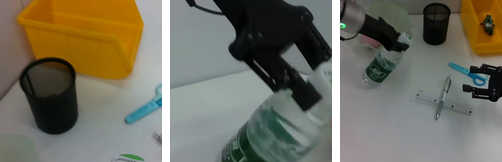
Let me know the depth of the bottle at (268, 153). Give it in centimetres.
=> About 38.5 cm
What's the camera depth reading for the surface at (204, 26) in centimetres?
=> About 90.7 cm
depth from camera for the surface at (189, 69)
Give it in centimetres.
=> About 91.2 cm
